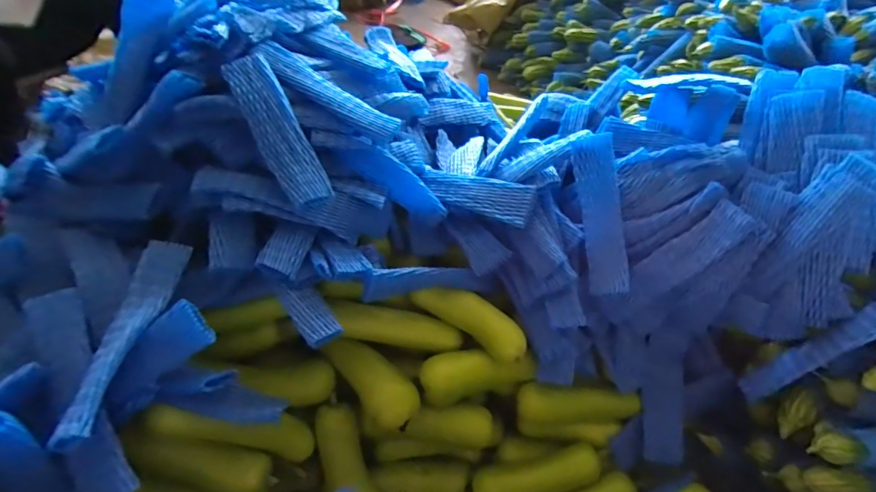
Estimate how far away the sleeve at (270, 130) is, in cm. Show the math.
Endpoints: (238, 58), (313, 202)
Physical size ≈ 22.6 cm
Size in the image = √((313 − 238)² + (202 − 58)²) = 162 px
Focal length ≈ 440 px
Distance from the camera = focal length × physical size ÷ size in the image = 440 × 22.6 ÷ 162 = 61.4 cm
